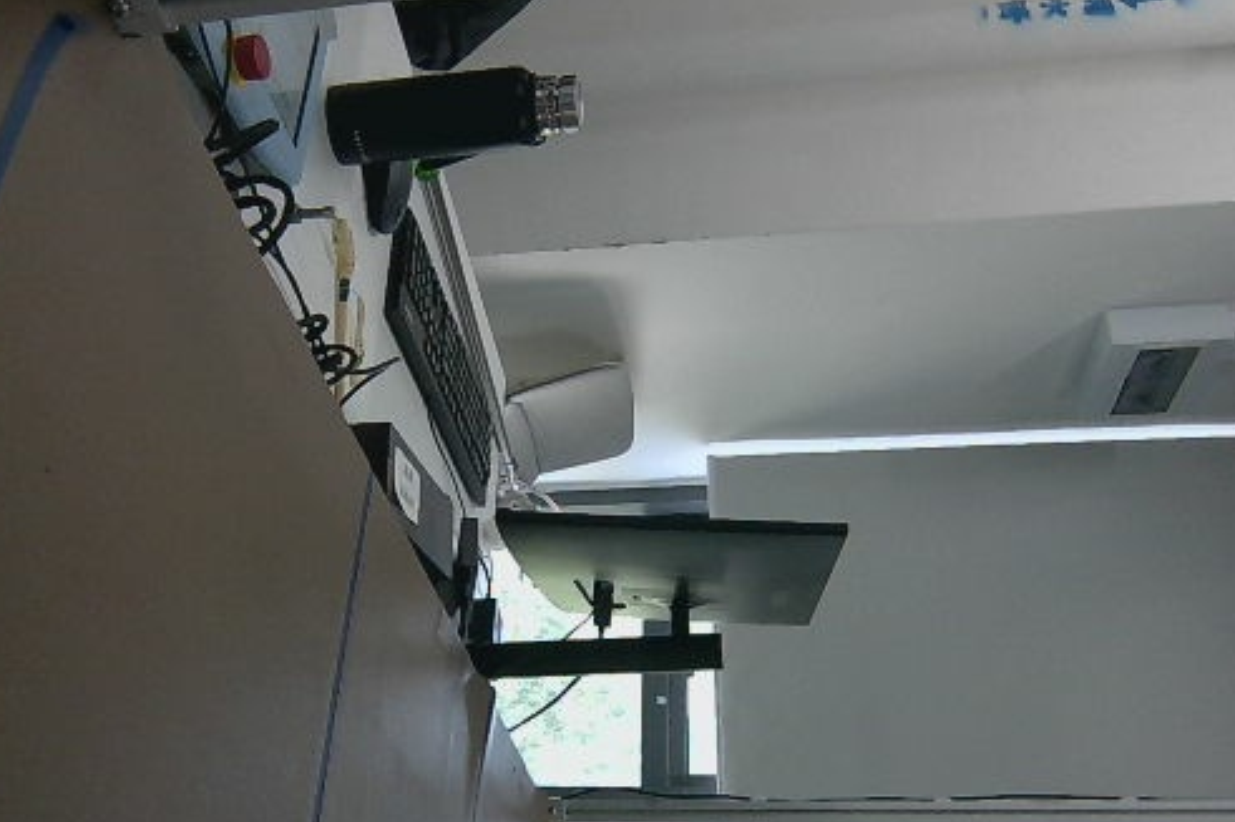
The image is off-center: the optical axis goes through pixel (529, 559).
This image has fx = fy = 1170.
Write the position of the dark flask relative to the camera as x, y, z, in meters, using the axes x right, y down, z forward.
-0.067, -0.396, 1.038
